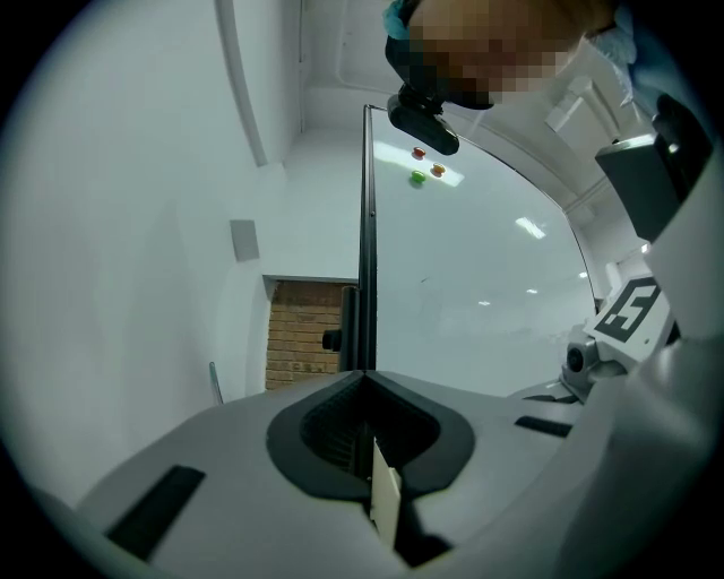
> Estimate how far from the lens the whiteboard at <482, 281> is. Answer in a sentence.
It's about 9.3 inches away.
